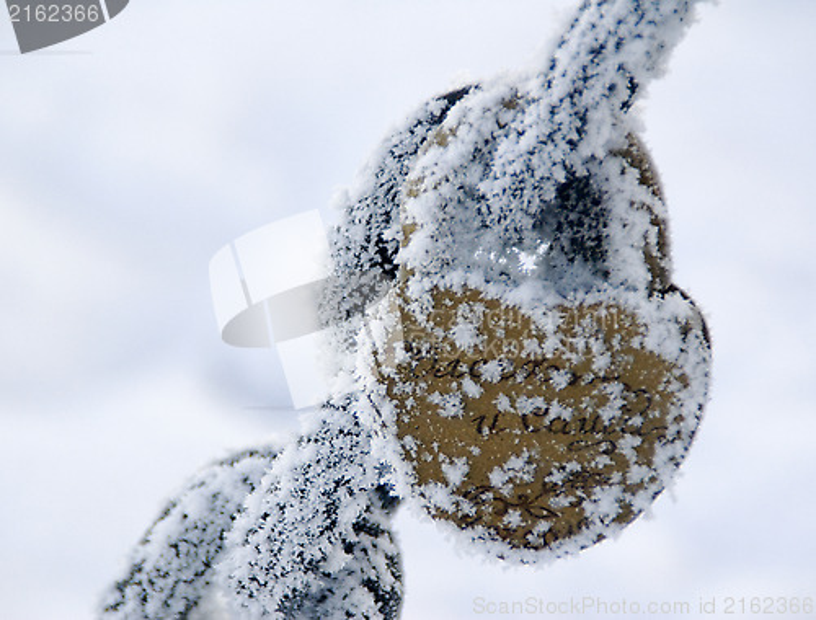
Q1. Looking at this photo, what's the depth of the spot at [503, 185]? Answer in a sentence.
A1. Seen from the camera, the spot at [503, 185] lies at a depth of 142 mm.

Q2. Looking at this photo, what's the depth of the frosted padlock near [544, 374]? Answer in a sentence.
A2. Seen from the camera, the frosted padlock near [544, 374] lies at a depth of 148 mm.

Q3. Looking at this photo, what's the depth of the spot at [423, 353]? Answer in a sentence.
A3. Seen from the camera, the spot at [423, 353] lies at a depth of 151 mm.

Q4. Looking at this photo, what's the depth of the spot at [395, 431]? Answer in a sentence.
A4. Seen from the camera, the spot at [395, 431] lies at a depth of 157 mm.

